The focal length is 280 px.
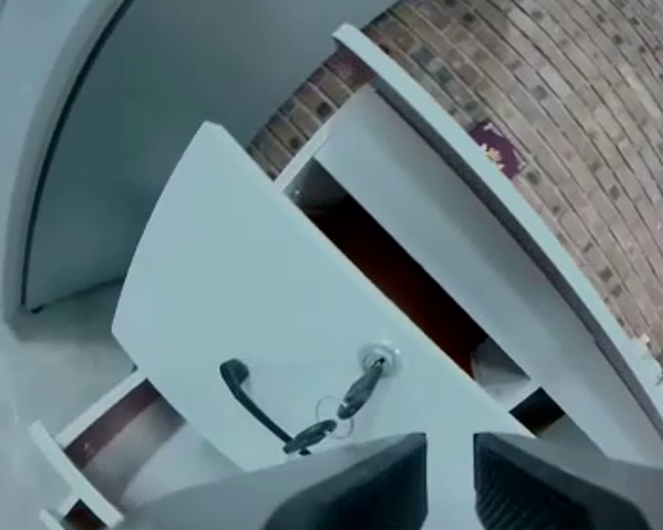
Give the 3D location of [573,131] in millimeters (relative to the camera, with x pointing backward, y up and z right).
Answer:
(-547, 392, 608)

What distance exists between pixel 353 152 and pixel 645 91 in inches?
37.81

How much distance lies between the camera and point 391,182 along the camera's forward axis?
235 millimetres

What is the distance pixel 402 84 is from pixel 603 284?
86.1 centimetres

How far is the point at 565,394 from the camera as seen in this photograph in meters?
0.214

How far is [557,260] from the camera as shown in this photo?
14.3 centimetres

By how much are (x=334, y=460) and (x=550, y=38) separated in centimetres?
99.8

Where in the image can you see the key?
(364,377)

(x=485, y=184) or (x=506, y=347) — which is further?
(x=506, y=347)

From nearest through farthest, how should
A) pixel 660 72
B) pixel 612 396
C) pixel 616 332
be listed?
pixel 616 332 → pixel 612 396 → pixel 660 72

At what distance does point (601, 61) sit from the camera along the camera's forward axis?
1.549ft

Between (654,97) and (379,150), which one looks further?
(654,97)

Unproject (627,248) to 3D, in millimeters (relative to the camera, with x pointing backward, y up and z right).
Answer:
(-530, 69, 837)

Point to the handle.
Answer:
(252,402)

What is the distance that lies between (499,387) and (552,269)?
0.146 m

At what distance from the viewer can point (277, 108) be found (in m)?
0.746

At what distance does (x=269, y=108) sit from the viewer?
2.377ft

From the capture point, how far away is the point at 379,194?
240mm

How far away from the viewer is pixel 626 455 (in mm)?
189
